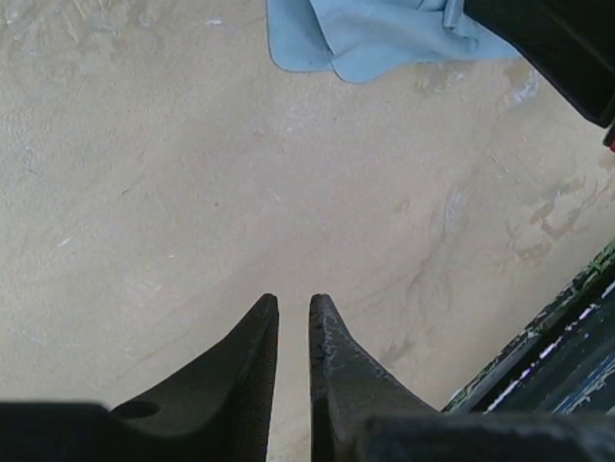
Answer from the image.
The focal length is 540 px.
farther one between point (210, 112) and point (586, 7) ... point (210, 112)
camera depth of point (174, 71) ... 0.204 m
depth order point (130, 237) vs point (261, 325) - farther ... point (130, 237)
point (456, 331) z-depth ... 0.324 m
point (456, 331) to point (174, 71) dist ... 0.221 m
